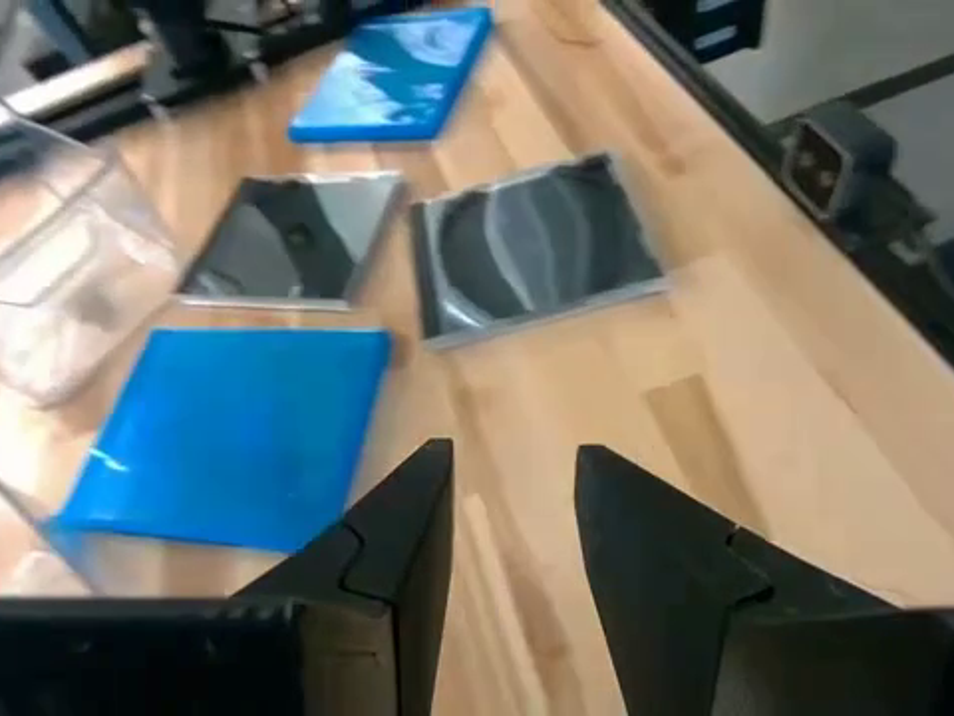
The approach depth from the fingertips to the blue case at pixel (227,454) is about 22.9 centimeters.
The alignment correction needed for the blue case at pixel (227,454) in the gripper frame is 14.8 centimeters left and 11.7 centimeters down.
